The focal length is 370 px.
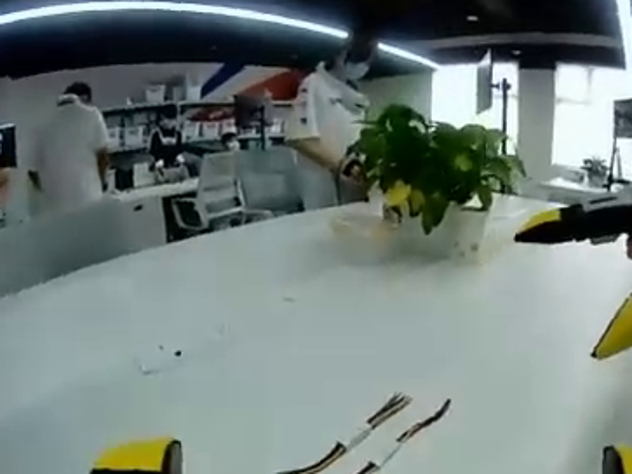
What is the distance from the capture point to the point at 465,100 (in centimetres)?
536.6

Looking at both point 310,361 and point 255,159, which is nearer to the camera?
point 310,361

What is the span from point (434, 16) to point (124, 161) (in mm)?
4752

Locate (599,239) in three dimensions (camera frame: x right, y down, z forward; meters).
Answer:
(0.238, -0.004, 0.245)

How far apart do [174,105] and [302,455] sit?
603.4 centimetres

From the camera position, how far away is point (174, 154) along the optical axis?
13.434ft

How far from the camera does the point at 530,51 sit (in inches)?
174.65

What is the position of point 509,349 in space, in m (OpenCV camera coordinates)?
(0.236, 0.138, 0.395)

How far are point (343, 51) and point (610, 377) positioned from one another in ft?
5.633

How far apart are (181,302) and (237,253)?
0.944 ft

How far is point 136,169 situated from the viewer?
4.908 m

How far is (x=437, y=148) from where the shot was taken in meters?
0.684

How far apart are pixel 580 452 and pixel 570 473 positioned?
1.17 inches

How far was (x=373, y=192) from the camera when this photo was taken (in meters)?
0.892

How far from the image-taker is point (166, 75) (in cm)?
518.9

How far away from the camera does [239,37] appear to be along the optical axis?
5.345 meters

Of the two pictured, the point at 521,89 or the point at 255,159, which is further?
the point at 521,89

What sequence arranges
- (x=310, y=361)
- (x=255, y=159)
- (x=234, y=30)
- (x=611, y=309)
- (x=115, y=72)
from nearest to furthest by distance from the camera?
(x=310, y=361), (x=611, y=309), (x=255, y=159), (x=115, y=72), (x=234, y=30)

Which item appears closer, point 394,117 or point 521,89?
point 394,117

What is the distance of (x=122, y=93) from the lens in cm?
476.0

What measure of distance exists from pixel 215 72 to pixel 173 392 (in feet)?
20.812

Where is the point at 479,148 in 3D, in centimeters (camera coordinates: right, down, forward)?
(31.1, -18.0, 65.7)

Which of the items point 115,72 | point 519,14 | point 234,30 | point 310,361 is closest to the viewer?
point 310,361
